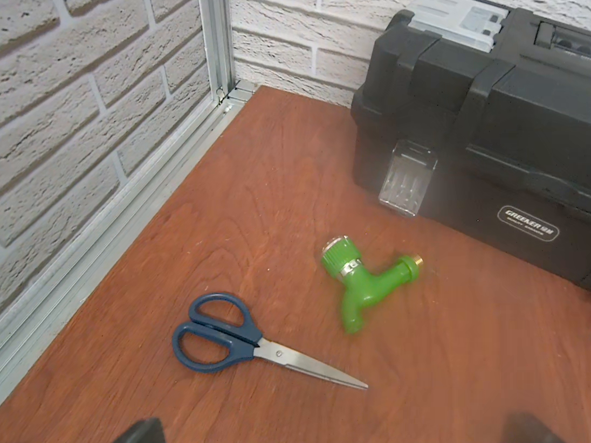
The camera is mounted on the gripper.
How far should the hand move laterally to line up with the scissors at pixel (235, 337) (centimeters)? 9 cm to the left
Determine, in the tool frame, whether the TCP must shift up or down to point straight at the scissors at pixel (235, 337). down
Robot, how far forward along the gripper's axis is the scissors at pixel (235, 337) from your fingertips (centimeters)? 17 cm
